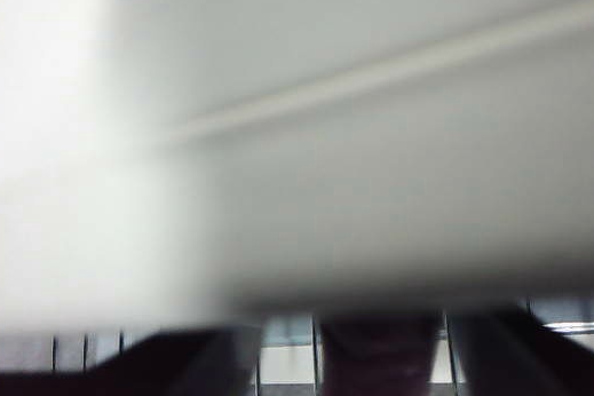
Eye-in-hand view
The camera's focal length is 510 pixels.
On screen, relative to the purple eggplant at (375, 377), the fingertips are higher.
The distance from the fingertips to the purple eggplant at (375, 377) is 5.0 centimeters.
